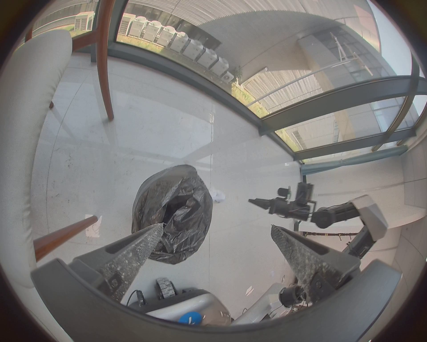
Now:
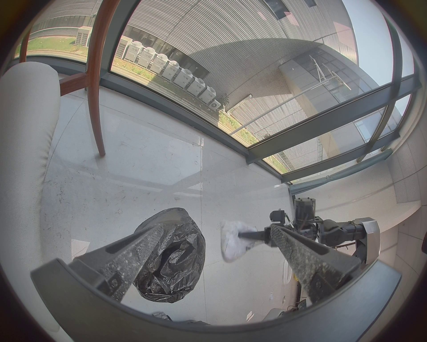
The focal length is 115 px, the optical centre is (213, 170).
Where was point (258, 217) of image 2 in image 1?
[266, 190]
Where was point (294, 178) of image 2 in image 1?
[306, 157]
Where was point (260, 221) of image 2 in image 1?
[268, 194]
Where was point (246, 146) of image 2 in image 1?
[259, 117]
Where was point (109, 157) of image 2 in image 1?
[118, 120]
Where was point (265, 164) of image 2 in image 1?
[278, 138]
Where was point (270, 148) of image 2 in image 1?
[283, 121]
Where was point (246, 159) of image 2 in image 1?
[259, 129]
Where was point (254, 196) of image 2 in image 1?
[265, 169]
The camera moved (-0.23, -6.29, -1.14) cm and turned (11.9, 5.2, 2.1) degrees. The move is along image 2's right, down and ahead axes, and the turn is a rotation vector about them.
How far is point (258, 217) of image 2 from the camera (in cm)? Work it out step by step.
Match in image 1: (266, 190)
Lens distortion: small
Without the rotation = (266, 190) rotated by (-11.9, -5.2, -2.1) degrees = (258, 213)
Shift in y = 213 - 217 = -4 px, too small to triangulate
Depth ≈ 111.1 cm
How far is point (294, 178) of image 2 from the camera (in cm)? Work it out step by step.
Match in image 1: (306, 157)
Lens distortion: too large to triangulate
Depth ≈ 200.2 cm
